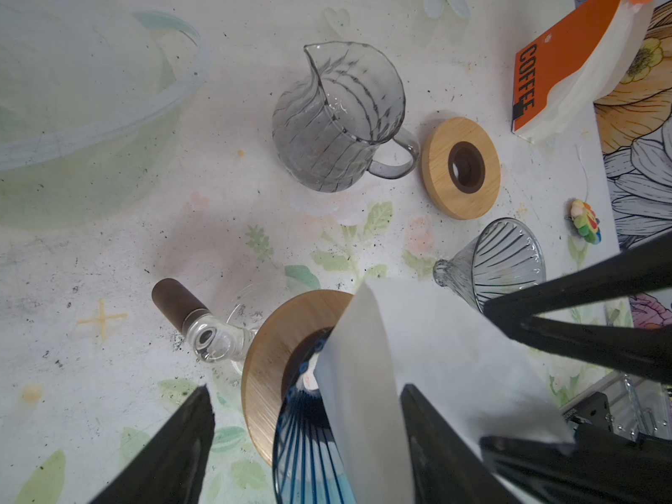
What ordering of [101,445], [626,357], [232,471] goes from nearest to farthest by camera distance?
[626,357], [101,445], [232,471]

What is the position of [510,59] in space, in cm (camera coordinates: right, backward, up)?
(27.0, -46.2, 28.1)

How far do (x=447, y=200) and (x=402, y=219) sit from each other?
56 millimetres

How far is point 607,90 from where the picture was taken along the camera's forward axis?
1.306 feet

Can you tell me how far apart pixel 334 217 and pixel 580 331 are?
0.723ft

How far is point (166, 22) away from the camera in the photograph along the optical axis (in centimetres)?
24.0

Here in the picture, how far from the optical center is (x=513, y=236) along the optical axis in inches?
12.72

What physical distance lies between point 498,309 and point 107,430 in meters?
0.284

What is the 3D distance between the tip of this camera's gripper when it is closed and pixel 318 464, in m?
0.049

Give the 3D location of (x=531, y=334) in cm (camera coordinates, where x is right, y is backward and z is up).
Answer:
(8.1, -12.9, -3.2)

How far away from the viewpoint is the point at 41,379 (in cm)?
19.3

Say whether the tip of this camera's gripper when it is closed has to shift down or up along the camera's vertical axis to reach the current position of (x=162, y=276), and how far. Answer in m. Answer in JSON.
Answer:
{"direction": "up", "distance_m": 0.028}

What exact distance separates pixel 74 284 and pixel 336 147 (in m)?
0.233

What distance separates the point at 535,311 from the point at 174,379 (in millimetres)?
257

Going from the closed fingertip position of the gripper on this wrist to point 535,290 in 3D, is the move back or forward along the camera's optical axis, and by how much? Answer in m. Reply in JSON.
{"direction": "forward", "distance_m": 0.024}

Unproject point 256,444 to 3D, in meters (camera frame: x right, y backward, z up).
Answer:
(-0.042, -0.147, -0.094)

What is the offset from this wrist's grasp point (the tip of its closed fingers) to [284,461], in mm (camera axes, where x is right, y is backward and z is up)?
(-8, -7, -22)

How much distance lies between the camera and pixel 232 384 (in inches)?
10.05

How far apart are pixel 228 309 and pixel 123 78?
0.210 m

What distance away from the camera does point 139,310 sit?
224mm

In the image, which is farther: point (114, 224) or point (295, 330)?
point (114, 224)

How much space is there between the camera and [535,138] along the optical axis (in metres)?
0.462

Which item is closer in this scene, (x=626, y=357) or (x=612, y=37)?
(x=626, y=357)

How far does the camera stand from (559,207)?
1.634 feet

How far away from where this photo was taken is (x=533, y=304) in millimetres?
120

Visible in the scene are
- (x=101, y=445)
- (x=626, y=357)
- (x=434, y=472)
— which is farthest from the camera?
(x=101, y=445)

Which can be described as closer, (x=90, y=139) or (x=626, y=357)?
(x=626, y=357)
